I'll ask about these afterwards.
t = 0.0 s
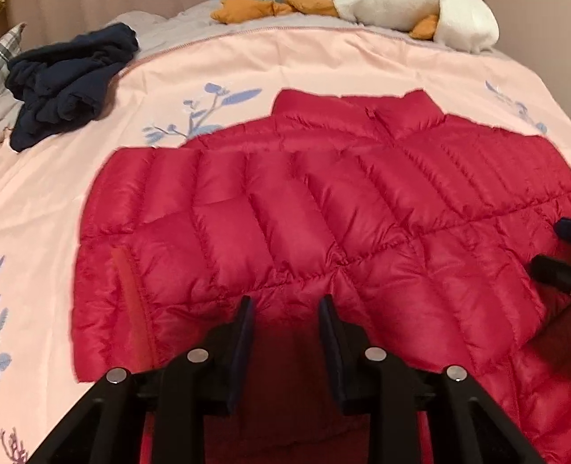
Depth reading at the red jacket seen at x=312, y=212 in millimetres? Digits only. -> 148
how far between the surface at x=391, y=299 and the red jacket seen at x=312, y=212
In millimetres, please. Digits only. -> 63
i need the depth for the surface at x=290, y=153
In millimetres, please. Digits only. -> 194
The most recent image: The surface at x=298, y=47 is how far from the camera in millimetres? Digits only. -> 386
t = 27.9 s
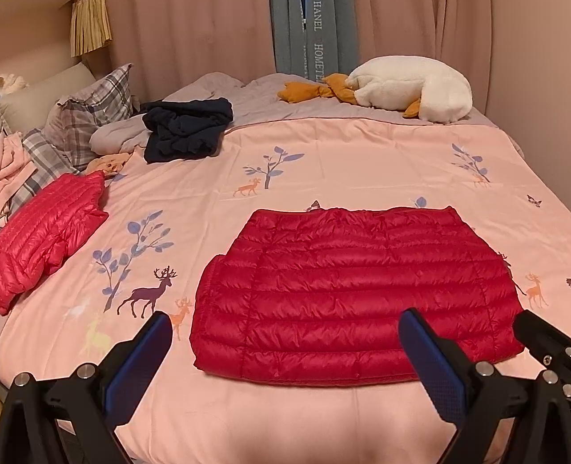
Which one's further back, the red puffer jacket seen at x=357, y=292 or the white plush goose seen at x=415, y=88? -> white plush goose
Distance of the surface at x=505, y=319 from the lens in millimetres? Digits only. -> 254
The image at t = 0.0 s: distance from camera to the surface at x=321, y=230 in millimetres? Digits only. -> 139
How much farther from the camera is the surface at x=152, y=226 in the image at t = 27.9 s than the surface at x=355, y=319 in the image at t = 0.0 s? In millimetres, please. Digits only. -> 454
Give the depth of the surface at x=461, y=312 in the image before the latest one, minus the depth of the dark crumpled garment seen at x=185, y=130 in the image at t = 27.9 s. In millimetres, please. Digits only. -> -660
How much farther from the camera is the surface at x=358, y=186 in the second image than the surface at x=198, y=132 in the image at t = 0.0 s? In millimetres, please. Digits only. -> 325
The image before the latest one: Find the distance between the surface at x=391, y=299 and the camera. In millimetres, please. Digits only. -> 113
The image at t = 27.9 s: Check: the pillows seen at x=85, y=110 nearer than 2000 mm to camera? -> Yes.
